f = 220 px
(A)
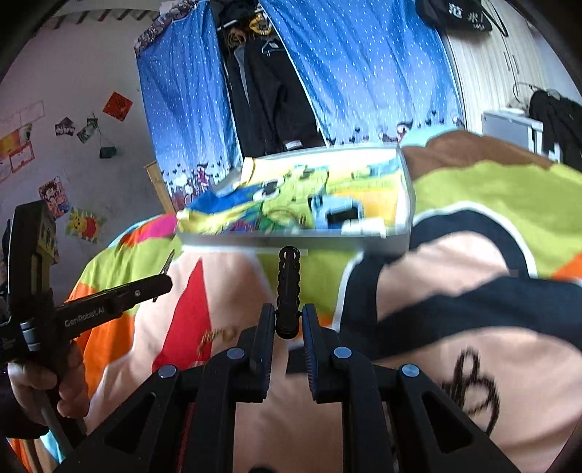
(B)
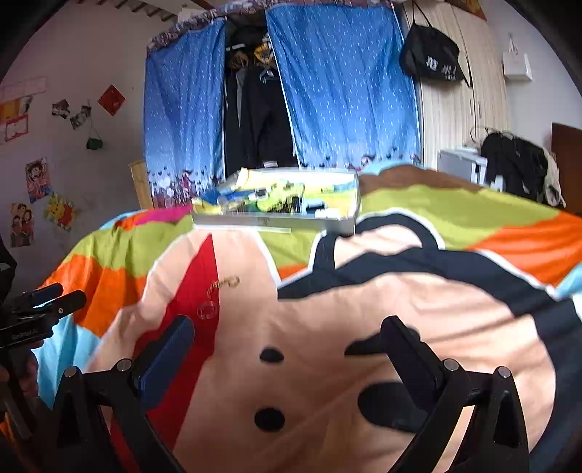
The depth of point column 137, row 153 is 2060 millimeters.
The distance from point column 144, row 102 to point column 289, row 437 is 1735 millimeters.
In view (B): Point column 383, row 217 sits 418 millimeters from the camera.
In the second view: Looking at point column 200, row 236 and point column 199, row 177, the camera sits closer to point column 200, row 236.
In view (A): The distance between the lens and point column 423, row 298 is 172 millimeters.
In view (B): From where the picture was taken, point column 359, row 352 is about 251 millimeters away.
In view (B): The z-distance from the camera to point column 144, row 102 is 1003 millimeters.
